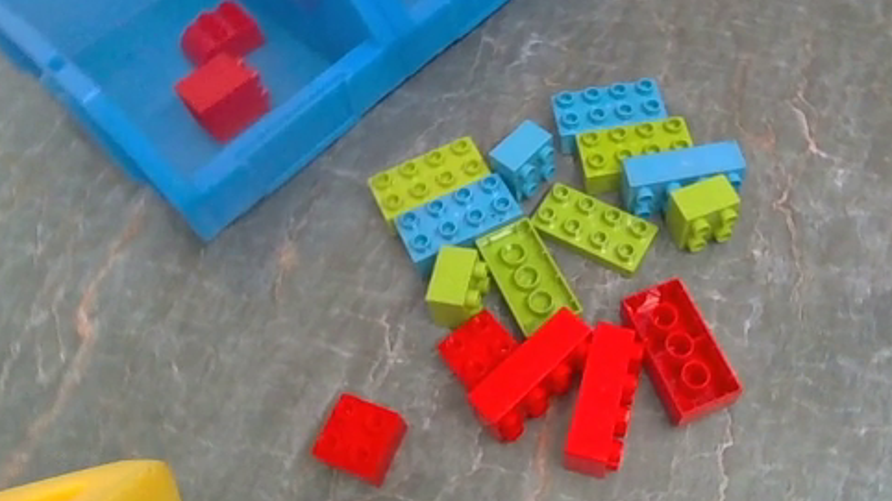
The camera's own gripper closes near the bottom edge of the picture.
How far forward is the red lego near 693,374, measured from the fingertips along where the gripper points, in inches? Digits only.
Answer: 8.3
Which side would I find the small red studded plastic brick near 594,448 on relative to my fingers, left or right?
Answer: right
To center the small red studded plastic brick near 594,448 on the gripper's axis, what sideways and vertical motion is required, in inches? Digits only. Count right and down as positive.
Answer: [1.0, 5.9]
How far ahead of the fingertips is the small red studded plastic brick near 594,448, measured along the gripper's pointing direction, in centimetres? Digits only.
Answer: 17.2
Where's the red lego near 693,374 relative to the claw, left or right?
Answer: right
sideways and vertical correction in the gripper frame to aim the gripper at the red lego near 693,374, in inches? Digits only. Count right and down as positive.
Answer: [2.9, 5.5]
